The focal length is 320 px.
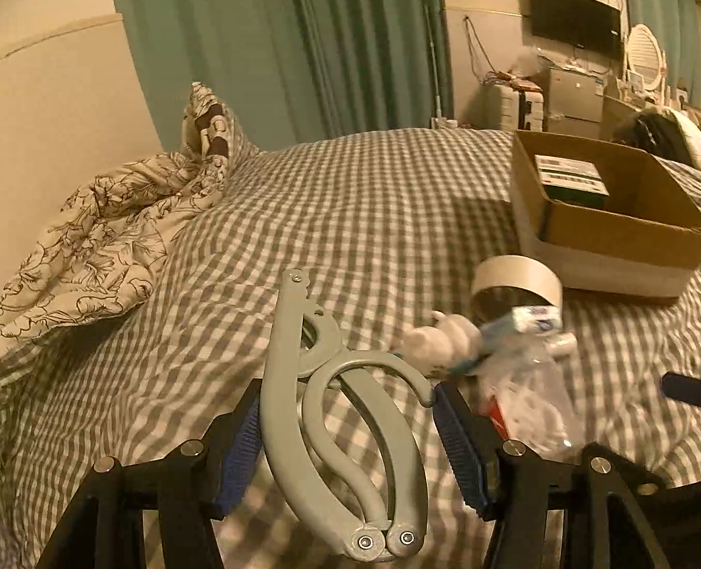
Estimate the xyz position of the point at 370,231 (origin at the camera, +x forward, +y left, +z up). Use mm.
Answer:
(381, -24, 64)

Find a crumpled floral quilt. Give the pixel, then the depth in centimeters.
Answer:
(95, 241), 42.9 centimeters

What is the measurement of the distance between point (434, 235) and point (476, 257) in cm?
5.6

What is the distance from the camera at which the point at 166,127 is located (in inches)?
26.11

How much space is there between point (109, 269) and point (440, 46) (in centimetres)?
219.7

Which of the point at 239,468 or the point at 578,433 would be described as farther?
the point at 578,433

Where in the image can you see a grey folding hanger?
(344,417)

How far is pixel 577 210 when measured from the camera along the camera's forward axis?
0.663 ft

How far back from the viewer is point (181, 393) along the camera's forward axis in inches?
6.98

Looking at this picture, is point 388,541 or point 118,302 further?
point 118,302

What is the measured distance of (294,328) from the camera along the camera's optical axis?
12.1cm

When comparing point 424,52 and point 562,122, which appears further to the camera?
point 424,52

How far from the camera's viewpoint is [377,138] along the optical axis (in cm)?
61.5

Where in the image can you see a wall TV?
(574, 19)

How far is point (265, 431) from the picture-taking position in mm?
87

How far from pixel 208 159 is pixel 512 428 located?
51.1 centimetres

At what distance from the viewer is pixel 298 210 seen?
0.427m

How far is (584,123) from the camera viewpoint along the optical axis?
1343mm

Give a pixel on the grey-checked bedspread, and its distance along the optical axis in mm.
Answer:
(344, 220), 396 mm

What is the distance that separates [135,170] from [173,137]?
0.335 metres

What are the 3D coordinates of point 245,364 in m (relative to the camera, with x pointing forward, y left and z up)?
(0.204, 0.072, -0.054)
